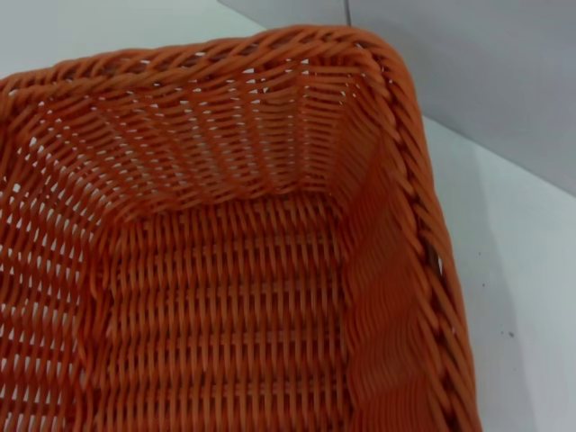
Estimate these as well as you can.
Depth order question: does the spot at (x=186, y=404) come after the spot at (x=404, y=87) going away from the camera? Yes or no? Yes
Give me the range from the camera to the basket located at (x=226, y=298). Measure in inches. Approx. 10.9 inches
Judge whether the spot at (x=475, y=243) lies more than 6 inches away from the camera. Yes or no? Yes
Find the real distance, not the image one, between the spot at (x=242, y=232) and the basket located at (x=226, y=298). Measure in inches. Approx. 1.5 inches
Report the depth value at the spot at (x=537, y=207). Measure in inches. Approx. 11.1 inches
